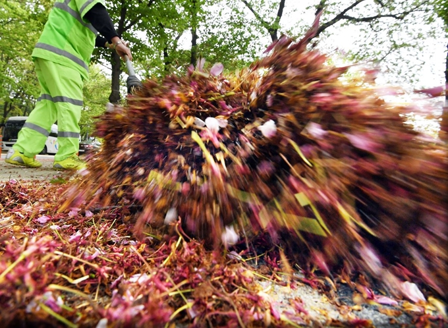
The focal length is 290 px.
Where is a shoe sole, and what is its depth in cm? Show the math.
Location: (20, 164)
Endpoints: (4, 161), (41, 165)
Size in pixels = sqrt((41 - 4)^2 + (165 - 161)^2) = 37 px
True size: about 28.9 cm
Depth = focal length * true size / size in pixels = 290 * 28.9 / 37 = 226.5 cm
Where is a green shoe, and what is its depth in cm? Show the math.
Location: (21, 159)
Endpoints: (6, 155), (41, 165)
Size in pixels = sqrt((41 - 6)^2 + (165 - 155)^2) = 36 px
True size: about 29.1 cm
Depth = focal length * true size / size in pixels = 290 * 29.1 / 36 = 234.4 cm
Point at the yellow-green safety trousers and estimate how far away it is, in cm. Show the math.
Location: (53, 110)
Endpoints: (32, 157), (62, 66)
Size in pixels = sqrt((62 - 32)^2 + (157 - 66)^2) = 96 px
True size: about 70.8 cm
Depth = focal length * true size / size in pixels = 290 * 70.8 / 96 = 213.9 cm
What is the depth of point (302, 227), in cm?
84.6
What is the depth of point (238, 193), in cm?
87.5
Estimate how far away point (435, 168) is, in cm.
79.4
